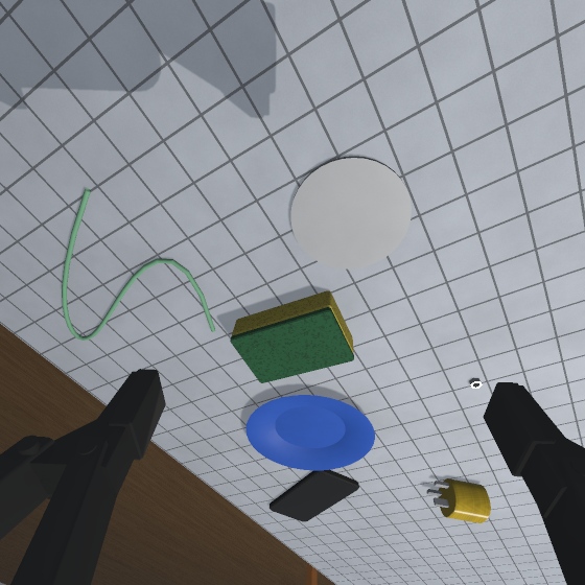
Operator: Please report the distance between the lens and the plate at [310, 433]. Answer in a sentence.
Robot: The plate at [310, 433] sits about 43.2cm away.
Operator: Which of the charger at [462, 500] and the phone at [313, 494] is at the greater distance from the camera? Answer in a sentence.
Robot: The phone lies farther out.
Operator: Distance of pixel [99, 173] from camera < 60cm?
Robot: Yes.
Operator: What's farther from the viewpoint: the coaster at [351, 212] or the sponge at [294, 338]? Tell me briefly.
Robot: the sponge
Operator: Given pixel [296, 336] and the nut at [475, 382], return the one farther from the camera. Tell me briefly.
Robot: Farther: the nut at [475, 382]
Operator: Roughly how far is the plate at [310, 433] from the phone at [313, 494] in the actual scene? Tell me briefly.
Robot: 13.9cm
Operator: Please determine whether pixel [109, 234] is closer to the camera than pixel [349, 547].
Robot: Yes.
